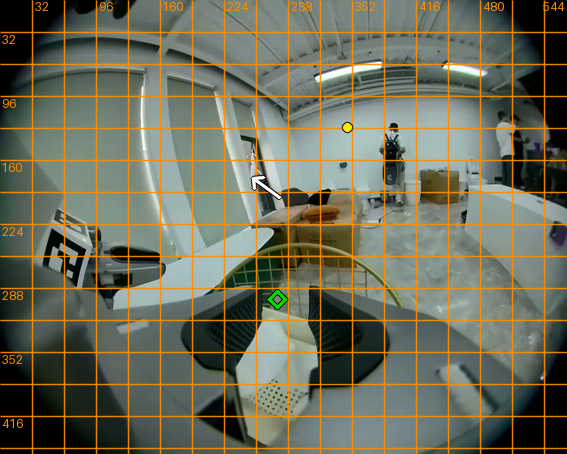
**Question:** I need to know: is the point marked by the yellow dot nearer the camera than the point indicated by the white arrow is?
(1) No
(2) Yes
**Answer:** 1

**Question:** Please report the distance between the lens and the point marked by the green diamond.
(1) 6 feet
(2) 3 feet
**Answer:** 2

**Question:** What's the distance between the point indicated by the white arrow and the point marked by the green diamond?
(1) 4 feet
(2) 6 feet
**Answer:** 2

